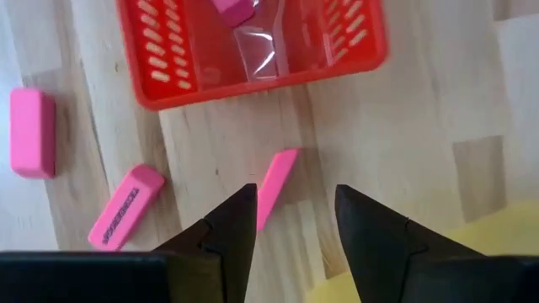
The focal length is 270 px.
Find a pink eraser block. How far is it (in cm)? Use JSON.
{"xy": [274, 187], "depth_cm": 15.6}
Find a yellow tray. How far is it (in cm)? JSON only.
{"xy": [501, 232], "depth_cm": 17.1}
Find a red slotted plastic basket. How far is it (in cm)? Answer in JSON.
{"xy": [253, 59], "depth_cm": 17.4}
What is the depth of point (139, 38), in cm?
12.4
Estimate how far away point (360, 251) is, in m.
0.082
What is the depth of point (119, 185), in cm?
17.1
